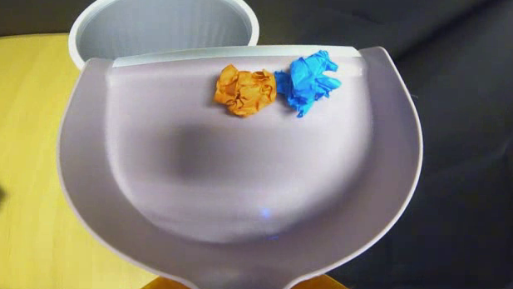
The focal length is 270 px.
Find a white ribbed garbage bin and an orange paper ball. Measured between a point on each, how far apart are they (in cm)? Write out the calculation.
White ribbed garbage bin: at (164, 19), depth ≈ 35.4 cm
Orange paper ball: at (244, 90), depth ≈ 16.6 cm
Difference across the image ≈ 21.0 cm
Depth difference = 35.4 − 16.6 = 18.8 cm
Distance = √(difference across the image² + depth difference²) = √(21.0² + 18.8²) = 28.2 cm
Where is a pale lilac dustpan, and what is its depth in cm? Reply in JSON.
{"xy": [239, 169], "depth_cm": 16.5}
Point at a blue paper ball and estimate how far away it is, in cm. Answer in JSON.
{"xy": [307, 81], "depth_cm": 16.6}
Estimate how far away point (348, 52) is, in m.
0.175
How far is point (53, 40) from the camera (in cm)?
47.4
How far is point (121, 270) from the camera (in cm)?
33.1
